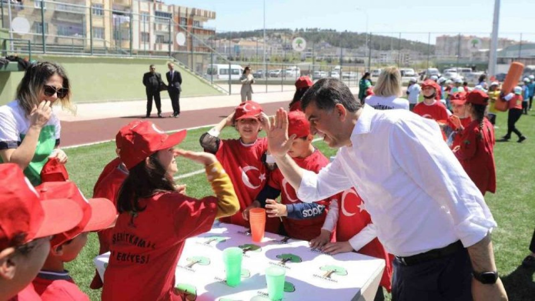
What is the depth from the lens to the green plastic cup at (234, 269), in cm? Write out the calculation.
Opposite edges: (233, 247), (233, 286)
True size parallel to the image plane ≈ 21.0 cm
Size in the image = 286 - 247 = 39 px
Focal length ≈ 430 px
Depth = focal length · true size / size in the image = 430 · 21.0 / 39 = 231.5 cm
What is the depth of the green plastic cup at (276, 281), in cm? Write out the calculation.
Opposite edges: (274, 265), (274, 300)
True size parallel to the image plane ≈ 17.7 cm
Size in the image = 300 - 265 = 35 px
Depth = focal length · true size / size in the image = 430 · 17.7 / 35 = 217.5 cm
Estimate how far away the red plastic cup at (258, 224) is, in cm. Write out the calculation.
Opposite edges: (257, 207), (257, 242)
True size parallel to the image plane ≈ 23.3 cm
Size in the image = 242 - 207 = 35 px
Depth = focal length · true size / size in the image = 430 · 23.3 / 35 = 286.3 cm
